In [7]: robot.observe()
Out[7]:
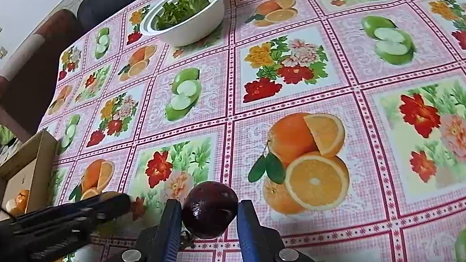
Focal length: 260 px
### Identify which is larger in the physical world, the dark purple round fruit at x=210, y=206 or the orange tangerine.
The orange tangerine

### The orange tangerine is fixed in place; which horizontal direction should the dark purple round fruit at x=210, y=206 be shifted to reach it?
Right

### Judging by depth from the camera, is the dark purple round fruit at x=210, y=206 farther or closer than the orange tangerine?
Closer

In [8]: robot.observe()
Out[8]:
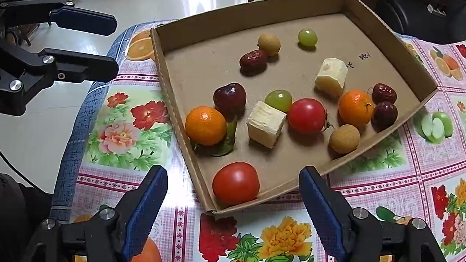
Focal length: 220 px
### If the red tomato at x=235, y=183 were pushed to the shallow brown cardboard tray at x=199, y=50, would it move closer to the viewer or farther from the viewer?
Farther

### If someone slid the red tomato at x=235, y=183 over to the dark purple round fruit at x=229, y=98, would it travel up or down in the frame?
Up

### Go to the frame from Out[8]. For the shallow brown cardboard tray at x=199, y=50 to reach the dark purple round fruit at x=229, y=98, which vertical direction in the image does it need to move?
Down

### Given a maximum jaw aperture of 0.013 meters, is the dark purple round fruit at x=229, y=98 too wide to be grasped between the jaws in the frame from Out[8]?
Yep

